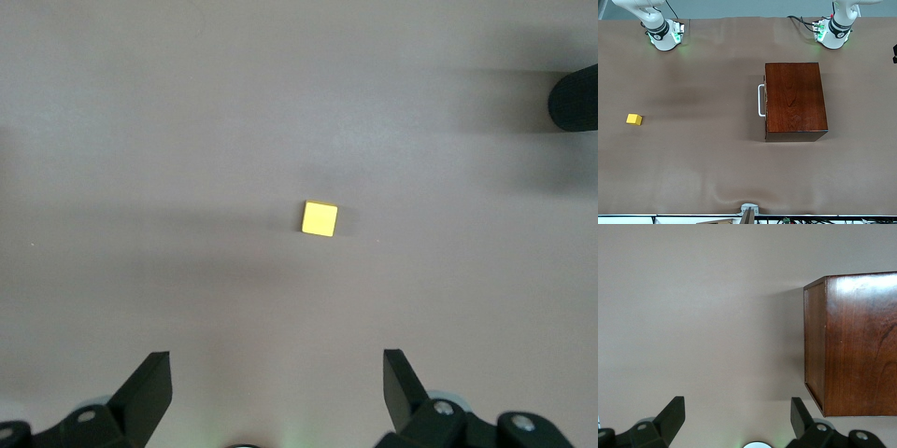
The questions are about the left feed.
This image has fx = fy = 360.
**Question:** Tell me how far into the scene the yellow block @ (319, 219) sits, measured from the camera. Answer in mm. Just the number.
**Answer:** 580

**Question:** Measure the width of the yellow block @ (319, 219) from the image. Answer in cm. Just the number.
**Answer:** 5.7

